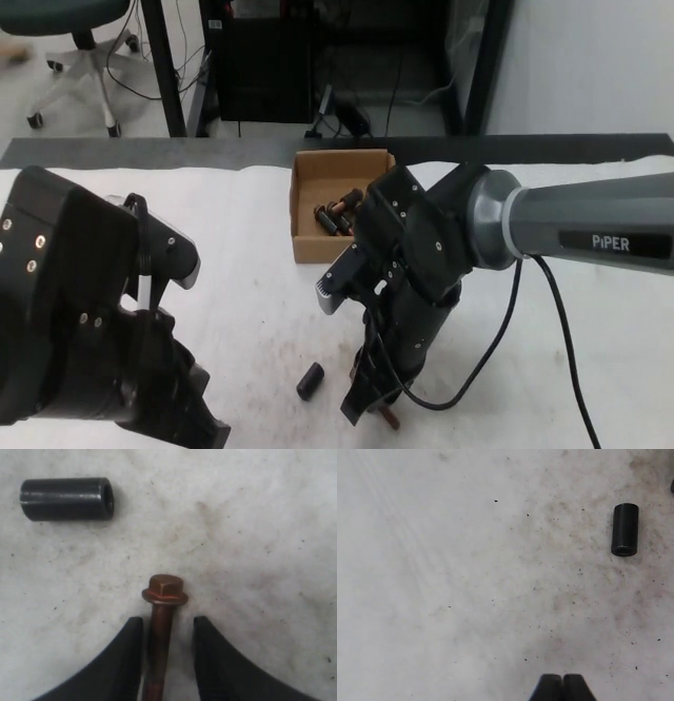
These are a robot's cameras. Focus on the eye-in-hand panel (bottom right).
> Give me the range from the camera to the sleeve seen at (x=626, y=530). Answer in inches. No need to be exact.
Around 10 inches.
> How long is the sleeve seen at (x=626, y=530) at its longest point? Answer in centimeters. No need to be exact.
About 4 centimeters, I think.
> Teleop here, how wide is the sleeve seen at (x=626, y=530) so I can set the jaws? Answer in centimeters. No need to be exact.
Approximately 2 centimeters.
